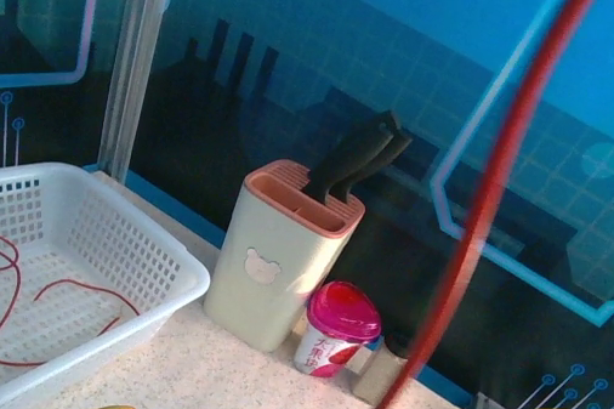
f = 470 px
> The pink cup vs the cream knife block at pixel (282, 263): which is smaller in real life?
the pink cup
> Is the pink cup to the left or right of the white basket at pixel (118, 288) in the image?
right
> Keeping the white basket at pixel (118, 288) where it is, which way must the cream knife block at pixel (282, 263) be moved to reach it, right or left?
left
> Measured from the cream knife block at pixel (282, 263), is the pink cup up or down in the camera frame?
down
